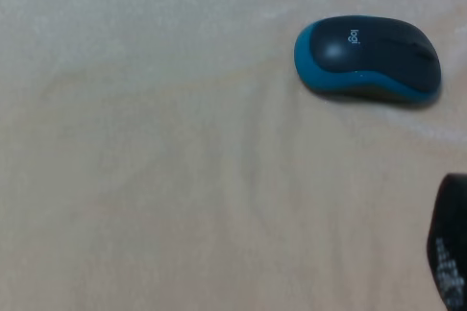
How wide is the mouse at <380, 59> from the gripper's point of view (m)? around 0.054 metres
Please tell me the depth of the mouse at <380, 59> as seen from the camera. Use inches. around 14.7 inches
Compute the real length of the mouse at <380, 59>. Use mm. around 94 millimetres
